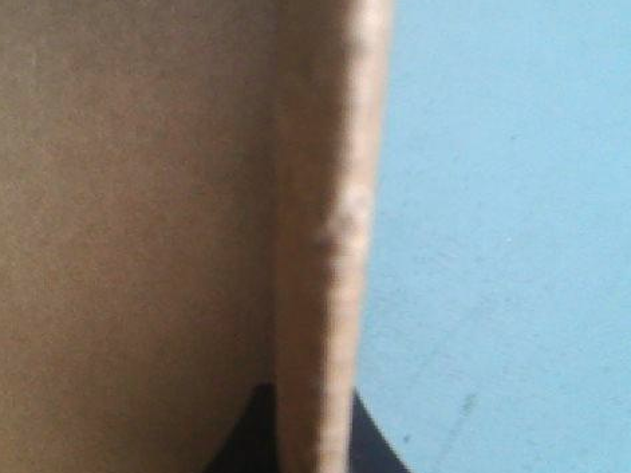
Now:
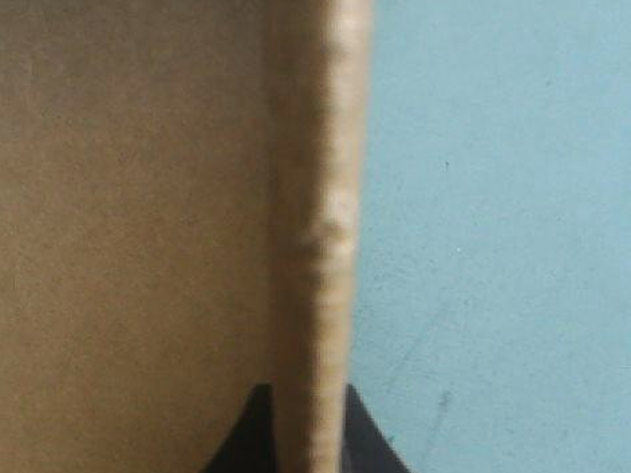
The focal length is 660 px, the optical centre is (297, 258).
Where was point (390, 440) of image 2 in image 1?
[403, 440]
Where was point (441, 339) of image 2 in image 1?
[475, 336]
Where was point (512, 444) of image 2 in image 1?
[532, 456]
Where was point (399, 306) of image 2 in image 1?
[435, 294]
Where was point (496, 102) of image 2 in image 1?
[571, 73]
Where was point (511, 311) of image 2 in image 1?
[552, 314]
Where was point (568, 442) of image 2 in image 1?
[589, 460]
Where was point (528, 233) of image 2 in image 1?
[583, 230]
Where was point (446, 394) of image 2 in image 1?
[472, 397]
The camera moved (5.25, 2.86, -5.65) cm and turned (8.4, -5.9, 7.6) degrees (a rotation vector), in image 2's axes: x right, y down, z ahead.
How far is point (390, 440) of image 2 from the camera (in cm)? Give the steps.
Same point in image 1: (403, 440)
Lens distortion: small
Corrected for the turn = (403, 440) rotated by (-8.4, 5.9, -7.6) degrees = (514, 533)
Disparity in x = 514 − 390 = 124 px
Pixels from centre = 514 − 297 = 217 px
Depth = (focal length × move right − pixels from centre × move ahead) ÷ disparity = (660 × 5.25 − 217 × (-5.65)) ÷ 124 = (3465 − (-1226.05)) ÷ 124 = 4691.05 ÷ 124 = 37.8 cm
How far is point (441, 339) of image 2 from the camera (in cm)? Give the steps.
Same point in image 1: (475, 336)
Lens distortion: small
Corrected for the turn = (475, 336) rotated by (-8.4, 5.9, -7.6) degrees = (572, 410)
Disparity in x = 572 − 441 = 131 px
Pixels from centre = 572 − 297 = 275 px
Depth = (focal length × move right − pixels from centre × move ahead) ÷ disparity = (660 × 5.25 − 275 × (-5.65)) ÷ 131 = (3465 − (-1553.75)) ÷ 131 = 5018.75 ÷ 131 = 38.3 cm
